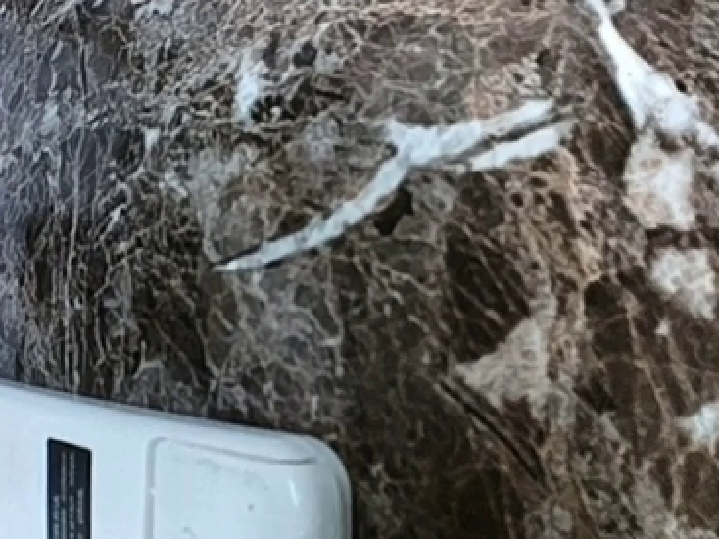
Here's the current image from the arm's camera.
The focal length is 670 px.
Q1. Does pixel (435, 208) sit beyond the 10 inches mark from the camera?
Options: No | Yes
A1. No

Q2. Measure pixel (435, 208) to pixel (187, 283), straight line.
Options: 1.6 inches | 2.3 inches
A2. 2.3 inches

Q3. Give me the range from the camera to pixel (257, 232).
Options: 5.1 inches | 7.3 inches | 3.5 inches | 10.5 inches
A3. 5.1 inches

Q4. How much further away from here is pixel (65, 191) than pixel (187, 283)?
Options: 0.8 inches | 1.2 inches
A4. 1.2 inches

